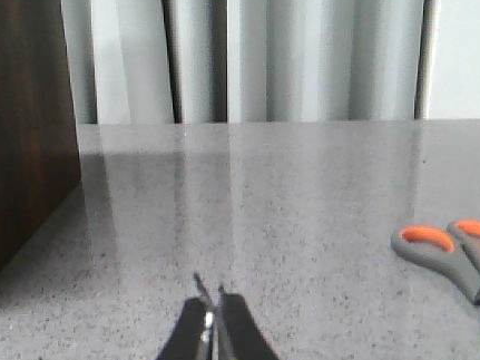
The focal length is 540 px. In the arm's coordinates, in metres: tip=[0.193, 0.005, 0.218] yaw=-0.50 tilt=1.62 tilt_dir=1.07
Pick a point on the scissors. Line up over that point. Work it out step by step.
Scissors: at (474, 254)
Where the gripper would land: below the image
Gap right in the image ≈ 0.163 m
Gap up in the image ≈ 0.215 m
Image right, in the arm's axes = (cos(yaw), sin(yaw)) = (cos(-0.50), sin(-0.50)) = (0.878, -0.479)
Image up, in the arm's axes = (-sin(yaw), cos(yaw)) = (0.479, 0.878)
Move = gap right × image right + gap up × image up = 0.163 × (0.878, -0.479) + 0.215 × (0.479, 0.878) = (0.246, 0.111) m
Target = tip + move = (0.193, 0.005) + (0.246, 0.111) = (0.439, 0.116) m
Distance to move = √(0.246² + 0.111²) = 0.270 m
Already lined up (within 0.02 m)? 0.270 ≥ 0.02, so no
